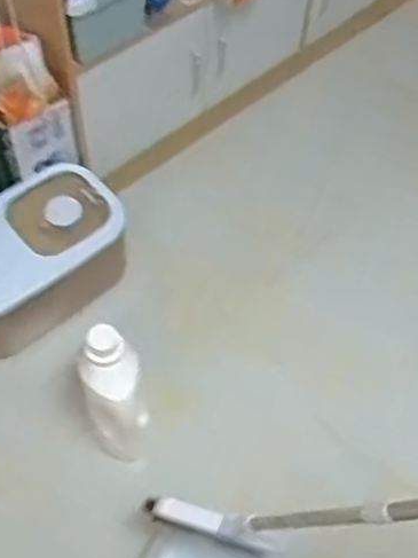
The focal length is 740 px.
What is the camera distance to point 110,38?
130.7cm

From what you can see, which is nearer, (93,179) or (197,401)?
(93,179)

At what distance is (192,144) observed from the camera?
173.8cm

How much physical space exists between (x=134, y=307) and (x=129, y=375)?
0.436m

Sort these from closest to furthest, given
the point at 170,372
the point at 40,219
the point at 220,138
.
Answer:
1. the point at 40,219
2. the point at 170,372
3. the point at 220,138

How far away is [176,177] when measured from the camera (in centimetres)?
170.6

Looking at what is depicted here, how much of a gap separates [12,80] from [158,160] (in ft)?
1.657

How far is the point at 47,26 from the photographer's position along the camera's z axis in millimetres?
1242

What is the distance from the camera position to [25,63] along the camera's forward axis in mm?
1265

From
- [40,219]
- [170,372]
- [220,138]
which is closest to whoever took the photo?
[40,219]

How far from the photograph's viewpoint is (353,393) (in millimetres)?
1670

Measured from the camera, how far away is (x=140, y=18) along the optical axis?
4.390 feet

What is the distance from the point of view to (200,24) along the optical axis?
153.0cm

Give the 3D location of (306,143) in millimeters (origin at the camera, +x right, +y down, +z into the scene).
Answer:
(251, -347, 1930)

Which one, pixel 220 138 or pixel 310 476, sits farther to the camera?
pixel 220 138

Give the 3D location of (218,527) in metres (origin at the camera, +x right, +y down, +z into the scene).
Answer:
(0.014, 0.364, 1.073)

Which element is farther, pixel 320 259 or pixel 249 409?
pixel 320 259

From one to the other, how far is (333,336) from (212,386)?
33.1cm

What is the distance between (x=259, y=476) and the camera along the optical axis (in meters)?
1.600

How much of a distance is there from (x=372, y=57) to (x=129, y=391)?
1.254 metres

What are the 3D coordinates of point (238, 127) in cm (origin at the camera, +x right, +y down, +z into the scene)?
(7.1, -35.9, 178.7)

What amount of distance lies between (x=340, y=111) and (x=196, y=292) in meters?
0.680

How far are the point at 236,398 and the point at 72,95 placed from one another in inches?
28.23
